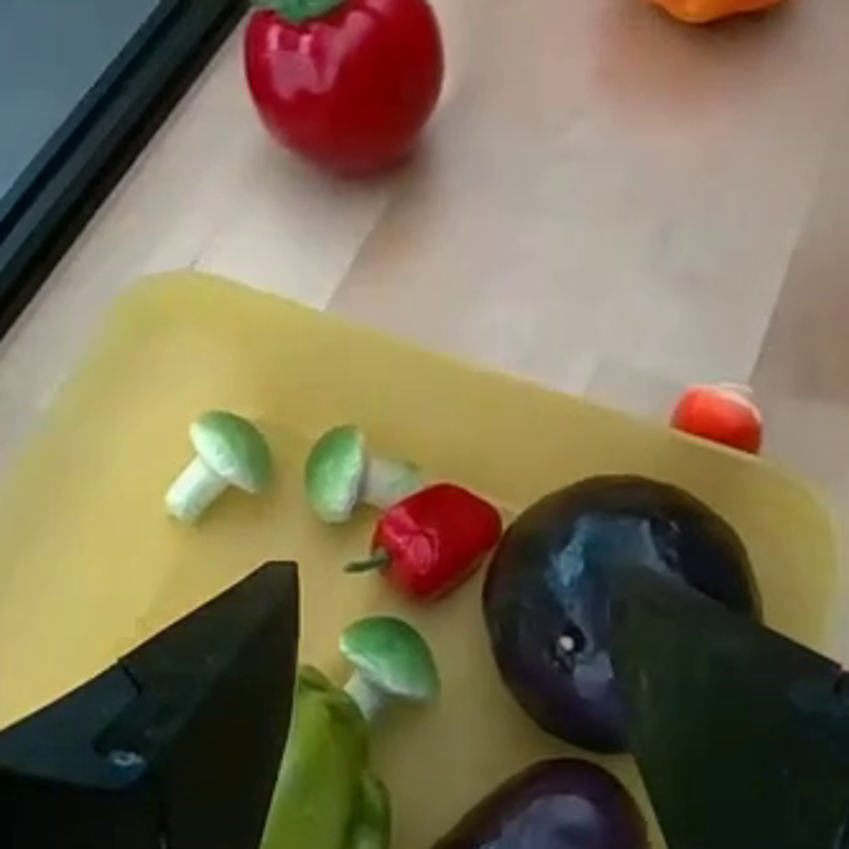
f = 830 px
Prompt: Sweeping your eyes across from the right edge, would the yellow basket at (77, 572) be seen before or after the midpoint?
Response: after

Prompt: If you were aiming the camera, would you swing it right or left to put the yellow basket at (77, 572) dead centre?
Response: left

